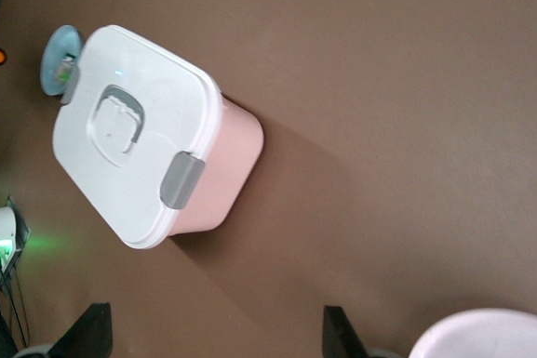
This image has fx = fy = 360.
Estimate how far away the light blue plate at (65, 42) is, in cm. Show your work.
Actual span ≈ 18.8 cm
Opposite edges: (46, 94), (72, 26)
Apparent span = √((72 − 46)² + (94 − 26)²) = 73 px
Distance from the camera = focal length × actual span ÷ apparent span = 360 × 18.8 ÷ 73 = 92.7 cm
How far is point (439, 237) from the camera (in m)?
0.38
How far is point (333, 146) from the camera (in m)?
0.47
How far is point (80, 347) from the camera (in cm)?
11.9
